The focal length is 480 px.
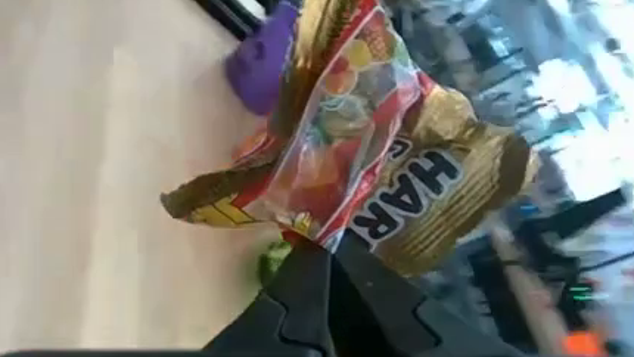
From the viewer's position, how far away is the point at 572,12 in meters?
4.291

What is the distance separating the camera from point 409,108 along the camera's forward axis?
11.5 centimetres

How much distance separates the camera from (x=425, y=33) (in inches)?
170.60

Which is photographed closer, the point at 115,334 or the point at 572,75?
the point at 115,334

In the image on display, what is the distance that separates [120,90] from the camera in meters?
0.468

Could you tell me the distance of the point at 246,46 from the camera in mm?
676

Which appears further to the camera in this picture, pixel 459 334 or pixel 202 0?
pixel 202 0

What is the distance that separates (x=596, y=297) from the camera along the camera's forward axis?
11.686 ft

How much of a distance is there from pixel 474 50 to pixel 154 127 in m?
4.510

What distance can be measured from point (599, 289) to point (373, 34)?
13.480 ft

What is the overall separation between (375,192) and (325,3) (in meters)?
0.046

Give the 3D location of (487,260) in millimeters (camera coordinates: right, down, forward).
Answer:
(1000, 482, 2903)

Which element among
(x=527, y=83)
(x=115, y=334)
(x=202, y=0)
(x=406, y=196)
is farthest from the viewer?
(x=527, y=83)

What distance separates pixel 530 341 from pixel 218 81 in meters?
2.564

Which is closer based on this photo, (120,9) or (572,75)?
(120,9)

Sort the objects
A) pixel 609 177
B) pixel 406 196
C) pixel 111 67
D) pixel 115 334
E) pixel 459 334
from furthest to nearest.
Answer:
1. pixel 609 177
2. pixel 111 67
3. pixel 115 334
4. pixel 406 196
5. pixel 459 334

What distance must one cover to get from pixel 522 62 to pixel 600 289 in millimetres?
2005

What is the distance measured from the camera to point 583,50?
4.174 meters

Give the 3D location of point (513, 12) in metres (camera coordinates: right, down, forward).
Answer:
(1.823, -1.547, 4.525)

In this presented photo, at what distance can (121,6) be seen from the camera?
1.755 ft

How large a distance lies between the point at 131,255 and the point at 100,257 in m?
0.031

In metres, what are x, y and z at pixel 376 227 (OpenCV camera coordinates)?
(0.014, 0.012, 0.120)

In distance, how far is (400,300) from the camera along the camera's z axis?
0.074m
